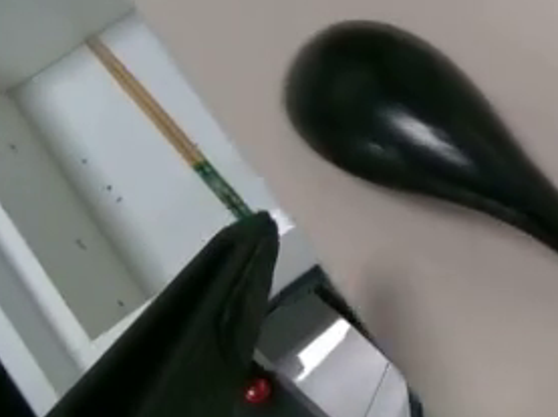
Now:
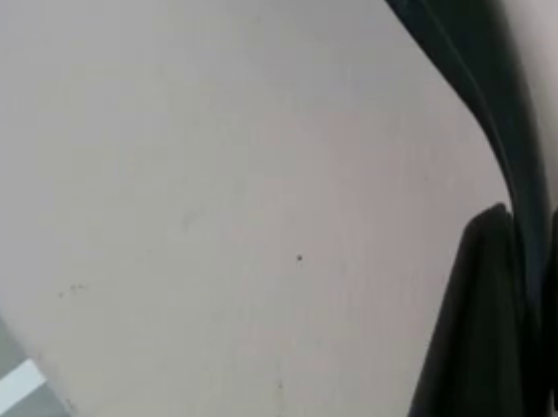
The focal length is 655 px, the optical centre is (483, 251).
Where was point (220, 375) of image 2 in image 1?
[418, 260]
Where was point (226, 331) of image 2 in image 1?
[422, 230]
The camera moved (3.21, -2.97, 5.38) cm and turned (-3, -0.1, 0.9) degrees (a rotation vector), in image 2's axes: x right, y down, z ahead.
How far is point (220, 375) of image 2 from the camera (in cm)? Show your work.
In image 1: (418, 260)
Lens distortion: small
Corrected for the turn = (418, 260) rotated by (3, 0.1, -0.9) degrees = (419, 227)
Parallax in x = 419 - 220 = 199 px
Pixels from centre = 419 - 483 = -64 px
Depth = (focal length * move right - pixels from centre * move ahead) / parallax = (655 * 3.21 - (-64) * 5.38) / 199 = (2102.55 - (-344.32)) / 199 = 2446.87 / 199 = 12.3 cm
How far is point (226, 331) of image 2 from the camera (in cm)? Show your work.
In image 1: (422, 230)
Lens distortion: small
Corrected for the turn = (422, 230) rotated by (3, 0.1, -0.9) degrees = (422, 197)
Parallax in x = 422 - 226 = 196 px
Pixels from centre = 422 - 483 = -61 px
Depth = (focal length * move right - pixels from centre * move ahead) / parallax = (655 * 3.21 - (-61) * 5.38) / 196 = (2102.55 - (-328.18)) / 196 = 2430.73 / 196 = 12.4 cm
